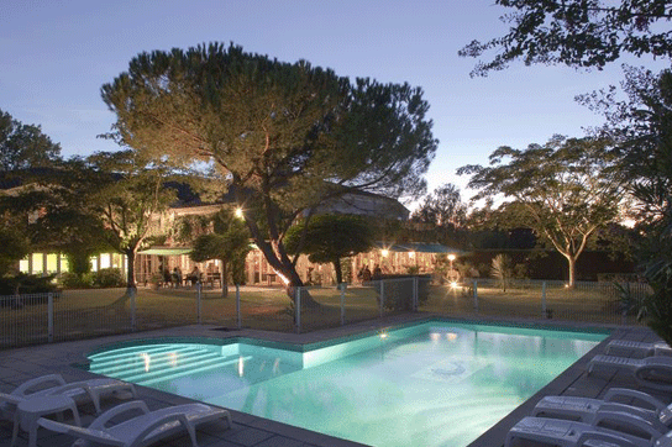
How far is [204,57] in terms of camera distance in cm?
1287

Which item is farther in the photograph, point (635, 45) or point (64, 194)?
point (64, 194)

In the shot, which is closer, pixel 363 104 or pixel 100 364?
pixel 100 364

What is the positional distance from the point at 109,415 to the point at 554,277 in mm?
25753

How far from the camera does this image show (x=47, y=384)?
718 cm

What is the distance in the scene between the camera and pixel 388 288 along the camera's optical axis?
1490cm

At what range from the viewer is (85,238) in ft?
63.2

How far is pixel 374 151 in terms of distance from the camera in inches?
549

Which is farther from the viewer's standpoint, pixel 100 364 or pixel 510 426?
pixel 100 364

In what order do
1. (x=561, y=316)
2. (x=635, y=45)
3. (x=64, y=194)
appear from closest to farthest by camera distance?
1. (x=635, y=45)
2. (x=561, y=316)
3. (x=64, y=194)

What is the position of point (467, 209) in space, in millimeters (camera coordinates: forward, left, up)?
(33936, -8584, 923)

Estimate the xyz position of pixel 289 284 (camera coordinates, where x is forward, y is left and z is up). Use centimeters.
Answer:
(1505, 134, -177)

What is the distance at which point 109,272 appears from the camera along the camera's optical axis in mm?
27928

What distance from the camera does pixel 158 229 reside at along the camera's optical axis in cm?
2394

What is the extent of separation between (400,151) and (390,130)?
0.64m

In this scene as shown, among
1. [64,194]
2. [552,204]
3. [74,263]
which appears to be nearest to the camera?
[64,194]

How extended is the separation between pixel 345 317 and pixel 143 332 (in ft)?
15.9

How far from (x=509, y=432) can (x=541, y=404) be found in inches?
40.7

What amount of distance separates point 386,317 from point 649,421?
32.6ft

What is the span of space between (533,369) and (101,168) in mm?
15751

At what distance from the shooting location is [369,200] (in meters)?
16.7

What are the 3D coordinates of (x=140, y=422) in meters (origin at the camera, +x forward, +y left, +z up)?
(4.60, 1.74, -1.77)

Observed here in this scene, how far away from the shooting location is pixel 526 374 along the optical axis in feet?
31.4
